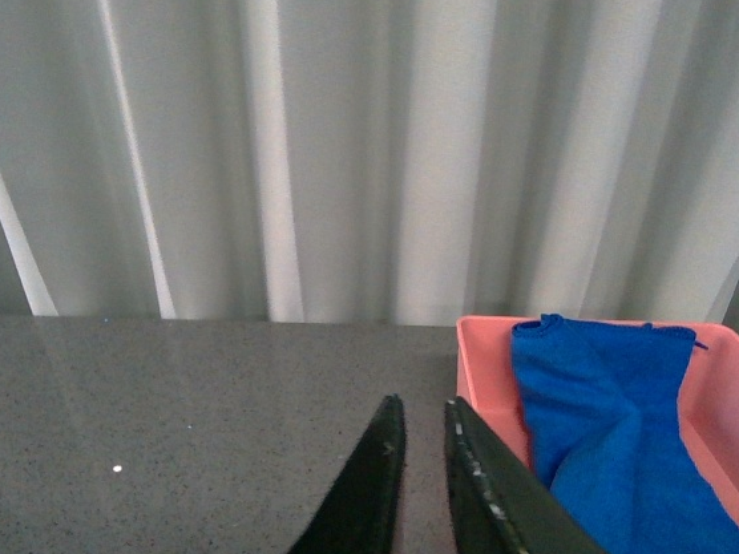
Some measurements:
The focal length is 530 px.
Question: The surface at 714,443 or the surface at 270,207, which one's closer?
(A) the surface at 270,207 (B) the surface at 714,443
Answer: (B)

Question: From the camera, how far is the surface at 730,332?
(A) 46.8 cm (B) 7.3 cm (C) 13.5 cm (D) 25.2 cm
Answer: (A)

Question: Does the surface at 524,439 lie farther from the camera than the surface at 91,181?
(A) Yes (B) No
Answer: (B)

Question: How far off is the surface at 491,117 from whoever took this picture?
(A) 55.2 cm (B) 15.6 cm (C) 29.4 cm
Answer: (A)

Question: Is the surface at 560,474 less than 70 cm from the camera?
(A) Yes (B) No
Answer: (A)

